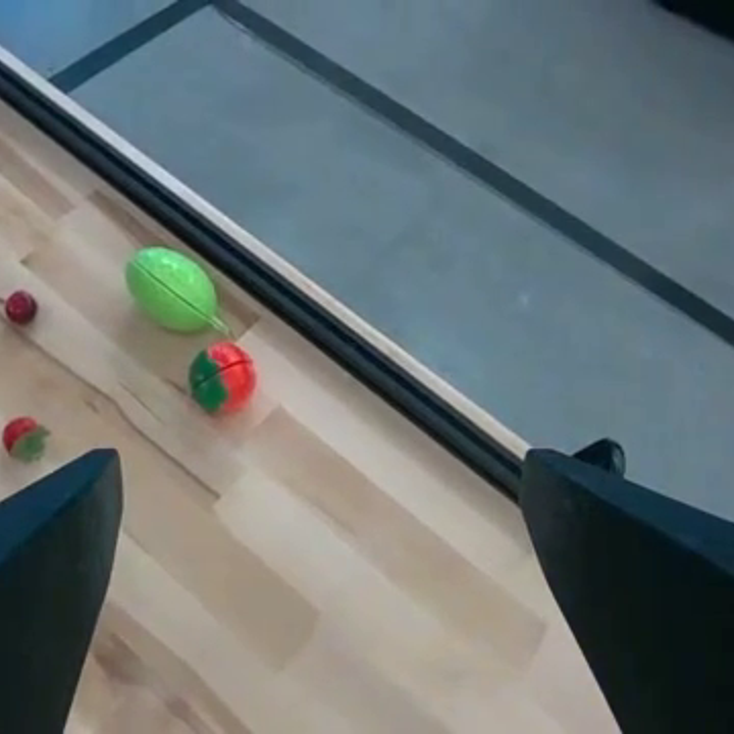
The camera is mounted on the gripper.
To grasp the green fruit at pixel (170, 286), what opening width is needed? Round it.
roughly 5cm

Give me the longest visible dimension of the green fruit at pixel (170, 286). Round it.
roughly 7cm

